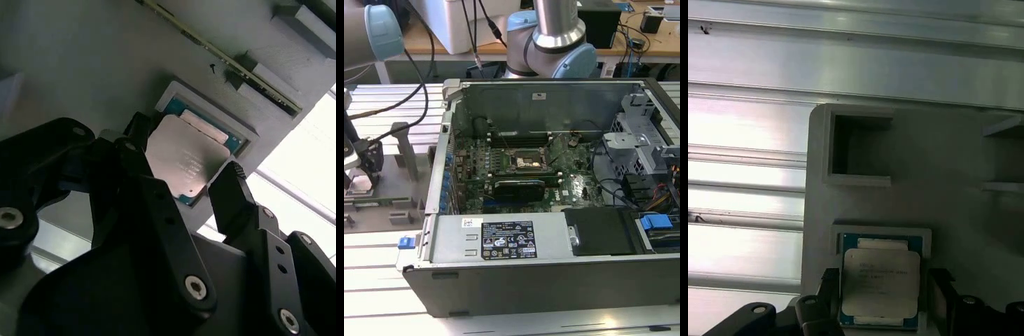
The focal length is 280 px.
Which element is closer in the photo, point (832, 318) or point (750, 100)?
point (832, 318)

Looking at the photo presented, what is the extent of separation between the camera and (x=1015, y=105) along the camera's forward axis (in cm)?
17.4

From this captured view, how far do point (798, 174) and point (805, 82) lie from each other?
5.8 cm

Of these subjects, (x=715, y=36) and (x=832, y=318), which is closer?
(x=832, y=318)

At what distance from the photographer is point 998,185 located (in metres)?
0.149

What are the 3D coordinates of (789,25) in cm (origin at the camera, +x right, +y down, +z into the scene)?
(-4.2, -9.0, 17.8)

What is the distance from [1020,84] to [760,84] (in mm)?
166

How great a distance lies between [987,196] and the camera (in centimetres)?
16.7

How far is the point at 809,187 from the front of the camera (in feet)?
0.555

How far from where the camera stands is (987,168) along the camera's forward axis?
167mm

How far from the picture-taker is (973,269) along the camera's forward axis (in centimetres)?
16.7

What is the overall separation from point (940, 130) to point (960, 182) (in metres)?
0.035

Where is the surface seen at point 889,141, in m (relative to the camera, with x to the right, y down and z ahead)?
(0.020, -0.016, 0.168)

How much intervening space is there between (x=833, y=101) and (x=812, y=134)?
0.026m

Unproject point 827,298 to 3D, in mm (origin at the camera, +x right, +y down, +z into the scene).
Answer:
(-12, 55, 115)

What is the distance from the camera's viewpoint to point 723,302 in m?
0.176

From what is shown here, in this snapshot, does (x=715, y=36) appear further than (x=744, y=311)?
Yes

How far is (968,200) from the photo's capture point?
0.547 ft

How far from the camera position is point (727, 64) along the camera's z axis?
178 millimetres

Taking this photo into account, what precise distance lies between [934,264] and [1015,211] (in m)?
0.061

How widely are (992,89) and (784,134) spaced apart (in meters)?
0.135
